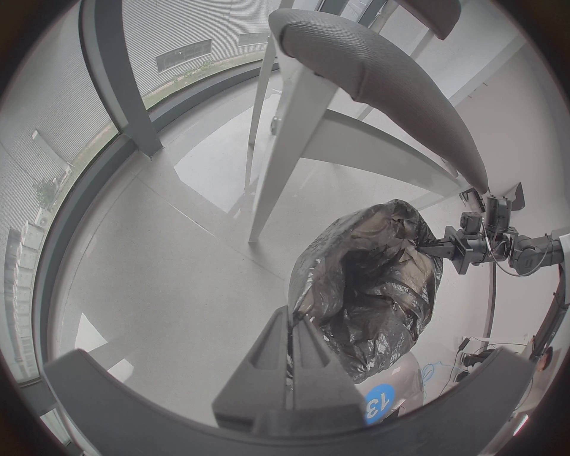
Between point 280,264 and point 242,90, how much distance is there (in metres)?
0.87

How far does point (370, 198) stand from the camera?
2.080 feet

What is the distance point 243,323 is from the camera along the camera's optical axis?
0.37 metres

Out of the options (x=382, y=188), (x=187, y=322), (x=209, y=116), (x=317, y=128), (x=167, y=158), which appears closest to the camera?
(x=317, y=128)

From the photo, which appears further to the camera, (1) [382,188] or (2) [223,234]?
(1) [382,188]

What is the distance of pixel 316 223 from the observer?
1.715 feet

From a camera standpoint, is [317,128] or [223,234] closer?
[317,128]

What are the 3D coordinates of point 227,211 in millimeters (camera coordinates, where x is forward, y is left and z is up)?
(444, 171, 55)

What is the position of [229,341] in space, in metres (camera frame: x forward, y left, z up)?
(0.342, 0.149, -0.301)

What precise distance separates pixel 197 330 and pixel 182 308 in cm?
7.1

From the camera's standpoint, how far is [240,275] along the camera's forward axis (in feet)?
1.33

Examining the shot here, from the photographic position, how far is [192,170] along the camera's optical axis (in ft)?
1.45

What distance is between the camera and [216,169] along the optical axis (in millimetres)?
467

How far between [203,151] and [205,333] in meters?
0.57

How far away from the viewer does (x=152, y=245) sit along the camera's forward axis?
13.68 inches

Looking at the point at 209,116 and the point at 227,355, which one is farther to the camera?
the point at 209,116

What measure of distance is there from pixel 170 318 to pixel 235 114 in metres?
0.78

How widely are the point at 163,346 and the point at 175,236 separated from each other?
0.31 meters

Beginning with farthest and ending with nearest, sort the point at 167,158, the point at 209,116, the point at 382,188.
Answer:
the point at 382,188 > the point at 209,116 > the point at 167,158

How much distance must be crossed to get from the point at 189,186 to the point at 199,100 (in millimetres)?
436

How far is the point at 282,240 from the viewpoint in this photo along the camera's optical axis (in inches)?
18.53

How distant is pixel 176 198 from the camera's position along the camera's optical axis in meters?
0.41

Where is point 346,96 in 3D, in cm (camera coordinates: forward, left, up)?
(90.5, -47.9, 102.3)
